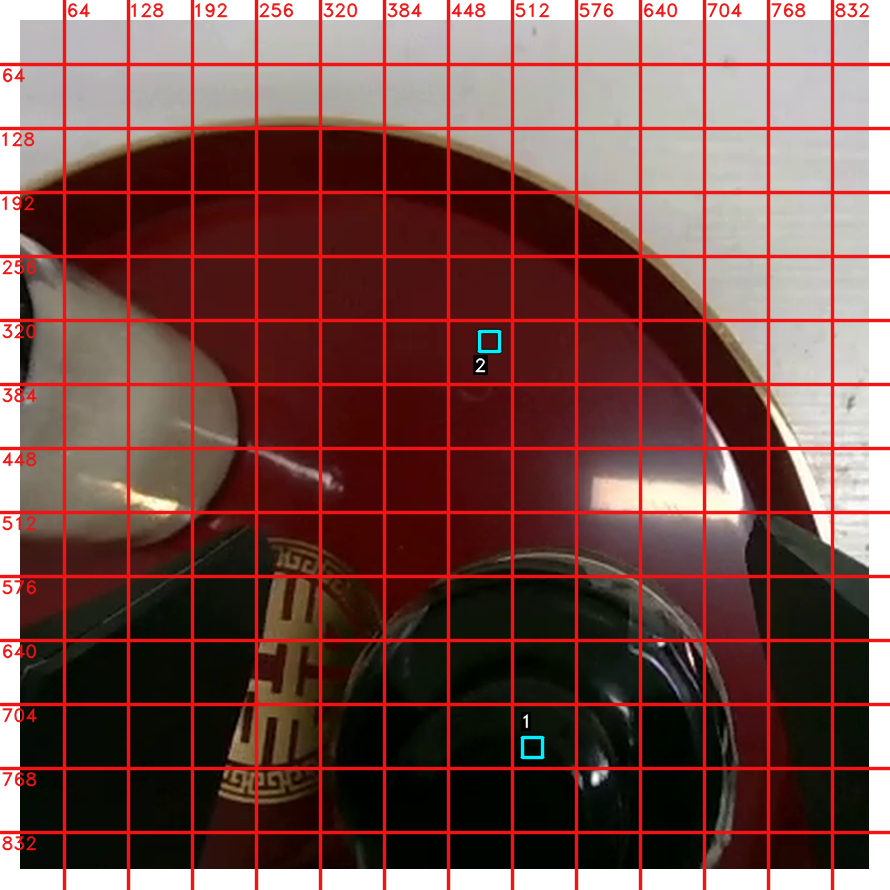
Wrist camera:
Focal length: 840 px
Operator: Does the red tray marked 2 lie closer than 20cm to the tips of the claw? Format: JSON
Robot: {"answer": true}
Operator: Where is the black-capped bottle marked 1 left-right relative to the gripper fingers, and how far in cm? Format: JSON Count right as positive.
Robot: {"right_cm": 0.4}
